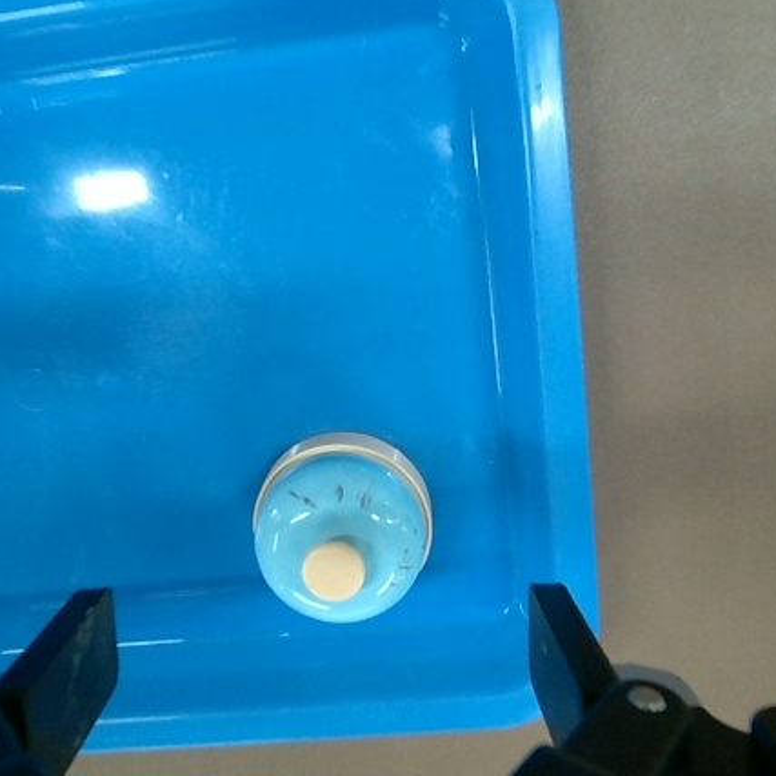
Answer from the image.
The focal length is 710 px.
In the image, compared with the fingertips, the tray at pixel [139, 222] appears higher.
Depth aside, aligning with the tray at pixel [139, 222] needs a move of 2.7 inches to the left and 3.6 inches up.
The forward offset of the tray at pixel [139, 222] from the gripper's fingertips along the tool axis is 3.8 inches.
